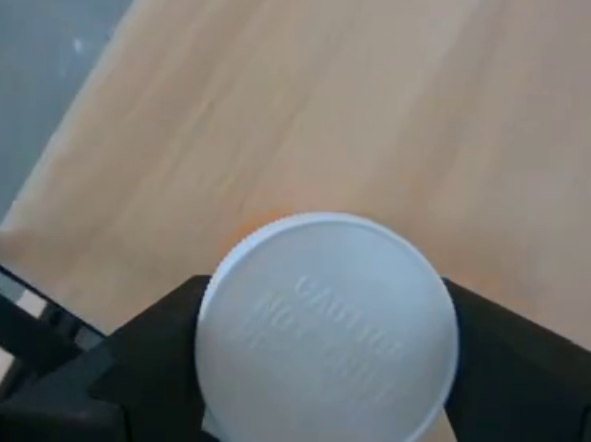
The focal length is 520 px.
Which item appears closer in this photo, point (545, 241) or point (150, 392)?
point (150, 392)

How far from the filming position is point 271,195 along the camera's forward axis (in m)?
0.153

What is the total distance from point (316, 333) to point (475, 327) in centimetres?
2.6

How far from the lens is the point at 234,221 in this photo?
0.506 feet

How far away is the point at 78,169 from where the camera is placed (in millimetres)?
156

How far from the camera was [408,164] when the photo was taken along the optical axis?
0.151 m

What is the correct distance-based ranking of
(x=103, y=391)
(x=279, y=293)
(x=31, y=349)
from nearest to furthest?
(x=103, y=391) < (x=279, y=293) < (x=31, y=349)

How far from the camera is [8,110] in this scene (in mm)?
1170

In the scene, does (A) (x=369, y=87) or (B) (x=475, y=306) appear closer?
(B) (x=475, y=306)

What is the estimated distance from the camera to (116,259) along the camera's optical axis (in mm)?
156

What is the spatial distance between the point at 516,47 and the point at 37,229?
15.1 cm

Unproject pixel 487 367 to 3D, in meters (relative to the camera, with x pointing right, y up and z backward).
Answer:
(0.029, -0.023, -0.082)

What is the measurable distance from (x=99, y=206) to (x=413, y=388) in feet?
0.358

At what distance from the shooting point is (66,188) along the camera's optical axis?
0.513 feet

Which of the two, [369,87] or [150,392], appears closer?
[150,392]

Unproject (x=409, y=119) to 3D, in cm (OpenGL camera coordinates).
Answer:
(3.3, 2.9, -15.1)

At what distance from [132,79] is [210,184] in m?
0.040

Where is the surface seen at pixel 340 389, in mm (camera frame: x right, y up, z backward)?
(7, -28, -88)

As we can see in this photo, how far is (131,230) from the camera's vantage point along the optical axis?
156 mm

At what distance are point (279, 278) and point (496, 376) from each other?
0.119ft

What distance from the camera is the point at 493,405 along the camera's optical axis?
0.264 feet

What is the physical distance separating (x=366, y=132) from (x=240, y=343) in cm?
8.5

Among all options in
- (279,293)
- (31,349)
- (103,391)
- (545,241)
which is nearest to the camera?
(103,391)
